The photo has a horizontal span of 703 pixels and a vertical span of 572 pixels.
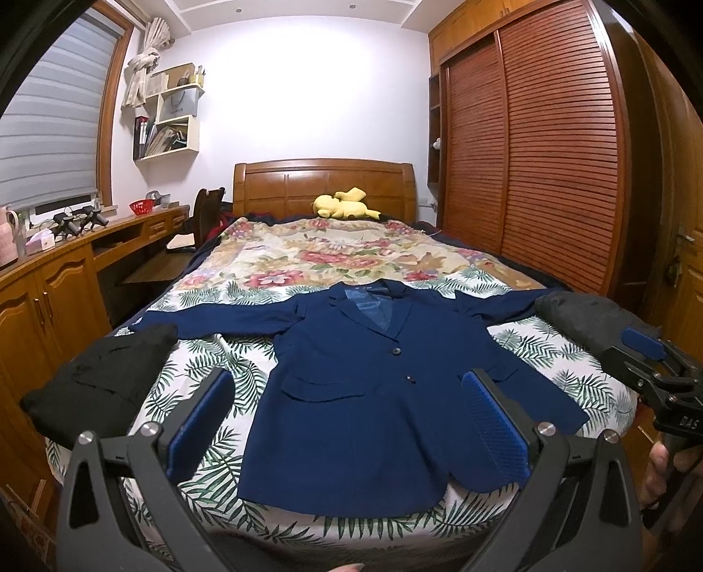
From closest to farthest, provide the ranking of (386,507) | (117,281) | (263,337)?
(386,507) → (263,337) → (117,281)

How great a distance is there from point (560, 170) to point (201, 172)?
2.397 metres

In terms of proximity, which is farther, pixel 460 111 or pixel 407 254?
pixel 460 111

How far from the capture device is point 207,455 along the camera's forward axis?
263 millimetres

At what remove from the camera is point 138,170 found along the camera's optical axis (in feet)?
5.042

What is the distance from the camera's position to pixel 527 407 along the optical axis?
0.337 m

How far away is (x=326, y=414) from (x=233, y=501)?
0.178 m

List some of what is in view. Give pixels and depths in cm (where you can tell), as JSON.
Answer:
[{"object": "navy blue blazer", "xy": [374, 387], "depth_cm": 40.4}, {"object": "yellow plush toy", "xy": [343, 205], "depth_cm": 187.3}, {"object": "slatted wardrobe", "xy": [541, 167], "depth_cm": 86.9}, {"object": "folded black garment", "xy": [106, 379]}]

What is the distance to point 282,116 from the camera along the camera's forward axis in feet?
5.876

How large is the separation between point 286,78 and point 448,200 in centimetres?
166.8

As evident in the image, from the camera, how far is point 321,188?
196.6 cm

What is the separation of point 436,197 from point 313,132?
3.893 feet

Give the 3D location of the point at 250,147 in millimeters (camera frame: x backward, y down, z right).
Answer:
(-1840, -1177, -793)

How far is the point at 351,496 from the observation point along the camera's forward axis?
0.770 feet

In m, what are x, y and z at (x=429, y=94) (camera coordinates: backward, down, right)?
(-1.857, -1.785, 0.723)

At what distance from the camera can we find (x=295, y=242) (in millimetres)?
1478

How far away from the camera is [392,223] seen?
6.238 feet

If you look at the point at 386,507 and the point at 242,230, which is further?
the point at 242,230
